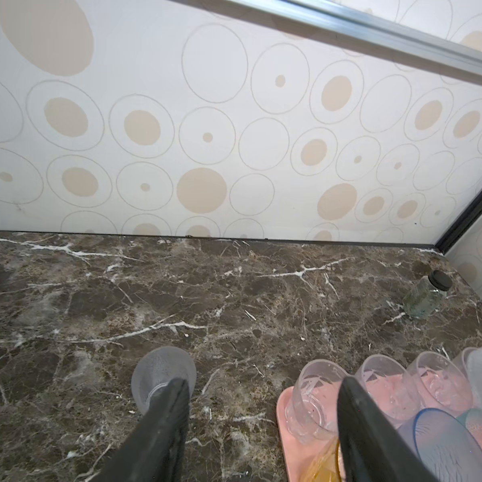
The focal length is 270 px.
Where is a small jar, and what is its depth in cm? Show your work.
Location: (426, 295)
Edges: (409, 315), (446, 274)
Size in the image = √((446 − 409)² + (315 − 274)²) = 55 px
Real size ≈ 11.1 cm
Depth = focal length × real size ÷ size in the image = 270 × 11.1 ÷ 55 = 54.5 cm
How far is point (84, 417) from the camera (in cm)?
34.2
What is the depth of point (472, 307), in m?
0.674
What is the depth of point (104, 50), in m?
0.390
